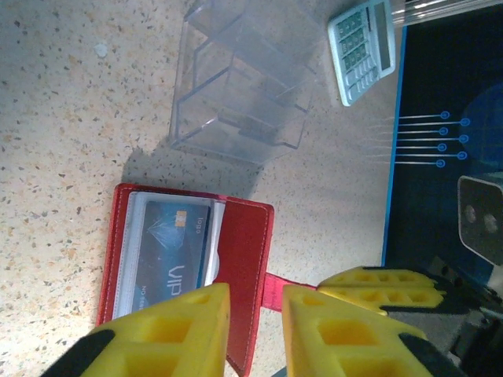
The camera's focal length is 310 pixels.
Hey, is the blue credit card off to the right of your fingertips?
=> no
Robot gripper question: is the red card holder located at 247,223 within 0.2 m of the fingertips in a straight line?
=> yes
